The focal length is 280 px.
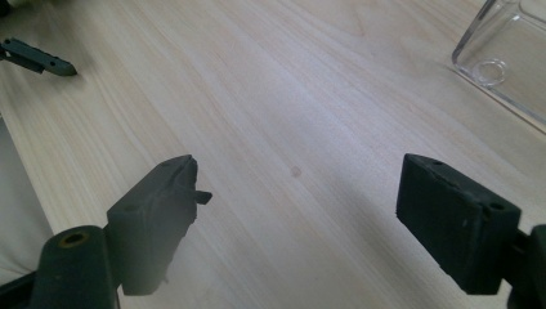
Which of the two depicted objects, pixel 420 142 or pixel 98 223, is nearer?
pixel 420 142

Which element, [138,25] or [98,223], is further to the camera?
[138,25]

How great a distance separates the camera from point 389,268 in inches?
5.37

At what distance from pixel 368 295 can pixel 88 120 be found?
8.65 inches

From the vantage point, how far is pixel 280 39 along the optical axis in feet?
0.60

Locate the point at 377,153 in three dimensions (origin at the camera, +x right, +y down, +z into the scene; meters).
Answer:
(0.057, 0.000, 0.151)

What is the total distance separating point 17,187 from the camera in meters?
0.30

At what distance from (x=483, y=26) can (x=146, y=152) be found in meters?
0.22

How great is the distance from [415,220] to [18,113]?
0.29 m

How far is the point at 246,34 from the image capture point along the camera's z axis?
192mm

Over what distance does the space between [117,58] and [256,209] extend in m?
0.16

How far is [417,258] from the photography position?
0.441ft

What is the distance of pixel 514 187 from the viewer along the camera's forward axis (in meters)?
0.13

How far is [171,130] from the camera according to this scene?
18.8 centimetres

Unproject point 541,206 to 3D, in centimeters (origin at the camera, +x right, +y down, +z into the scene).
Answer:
(12.3, 2.4, 12.8)

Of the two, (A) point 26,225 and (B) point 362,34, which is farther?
(A) point 26,225

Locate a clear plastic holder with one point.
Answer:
[500, 61]

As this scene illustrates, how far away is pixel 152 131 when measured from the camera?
19.1 centimetres
